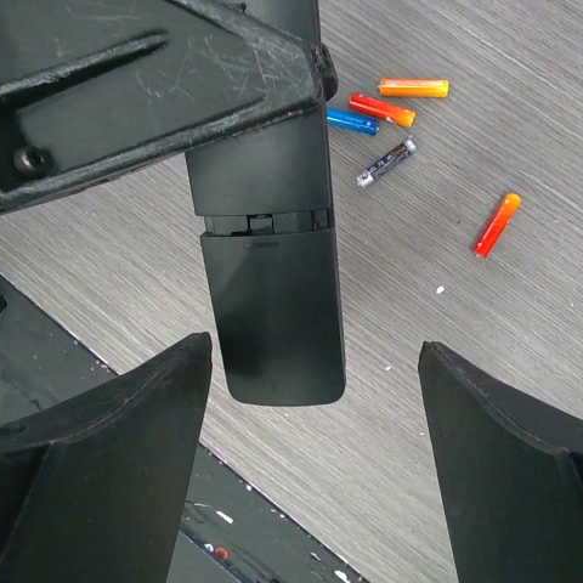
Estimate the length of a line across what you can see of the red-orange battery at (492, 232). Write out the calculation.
True size: about 4.3 cm
Endpoints: (478, 255), (516, 195)
Size in pixels = sqrt((516 - 478)^2 + (255 - 195)^2) = 71 px
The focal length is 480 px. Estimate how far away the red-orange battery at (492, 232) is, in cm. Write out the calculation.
Distance from the camera = focal length * true size / size in pixels = 480 * 4.3 / 71 = 29.1 cm
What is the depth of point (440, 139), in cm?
30.3
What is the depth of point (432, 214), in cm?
30.6
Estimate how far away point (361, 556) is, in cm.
32.8
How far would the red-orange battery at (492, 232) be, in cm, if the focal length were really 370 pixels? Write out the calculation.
Distance from the camera = focal length * true size / size in pixels = 370 * 4.3 / 71 = 22.4 cm
